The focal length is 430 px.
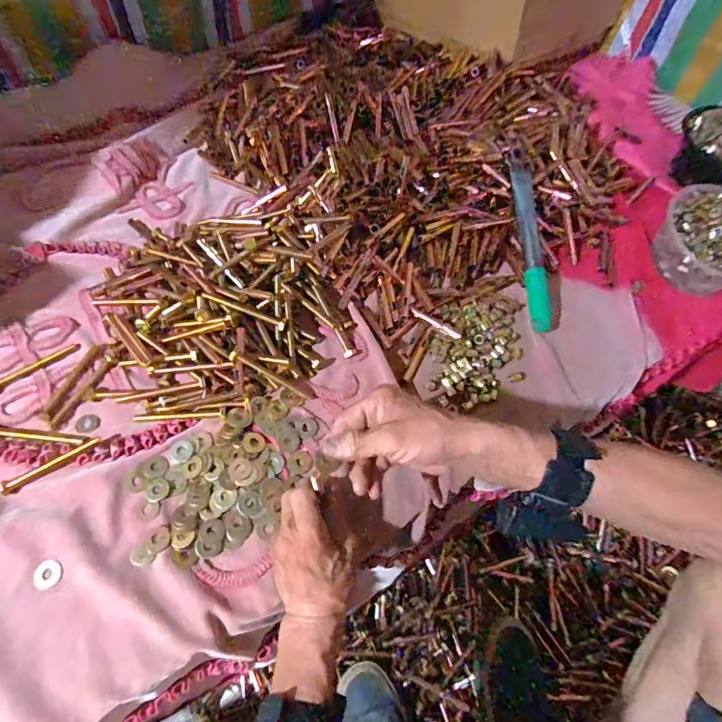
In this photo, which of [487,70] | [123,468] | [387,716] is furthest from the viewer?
[487,70]

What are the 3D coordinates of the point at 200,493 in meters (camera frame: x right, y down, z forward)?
(-0.171, 0.142, 0.452)

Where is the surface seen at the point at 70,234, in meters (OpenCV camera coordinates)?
(-0.424, -0.184, 0.616)

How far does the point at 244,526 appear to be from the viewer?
0.443 metres

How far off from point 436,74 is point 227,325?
60.7 centimetres

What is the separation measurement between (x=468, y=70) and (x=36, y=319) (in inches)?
31.05

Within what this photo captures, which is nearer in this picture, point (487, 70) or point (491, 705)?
point (491, 705)

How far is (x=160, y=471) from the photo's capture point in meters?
0.462

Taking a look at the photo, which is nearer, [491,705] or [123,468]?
[123,468]

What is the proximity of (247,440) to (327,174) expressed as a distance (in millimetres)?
419

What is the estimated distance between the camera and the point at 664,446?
3.203ft

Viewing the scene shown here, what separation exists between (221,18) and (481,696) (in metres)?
1.322

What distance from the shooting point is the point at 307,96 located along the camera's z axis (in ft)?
2.531

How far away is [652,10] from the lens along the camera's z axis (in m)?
0.833

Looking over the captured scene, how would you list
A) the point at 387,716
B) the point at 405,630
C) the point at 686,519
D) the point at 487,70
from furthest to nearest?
the point at 487,70 > the point at 405,630 > the point at 387,716 > the point at 686,519

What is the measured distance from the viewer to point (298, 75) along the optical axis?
814mm

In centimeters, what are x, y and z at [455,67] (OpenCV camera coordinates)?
(16.5, -51.6, 78.3)

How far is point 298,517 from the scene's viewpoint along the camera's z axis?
38.9 centimetres

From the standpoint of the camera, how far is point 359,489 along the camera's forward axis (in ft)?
1.261

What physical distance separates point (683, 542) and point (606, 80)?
3.203 feet

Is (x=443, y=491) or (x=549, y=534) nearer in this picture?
(x=443, y=491)

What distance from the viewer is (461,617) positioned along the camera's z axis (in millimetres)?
702

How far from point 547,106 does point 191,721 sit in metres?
1.201
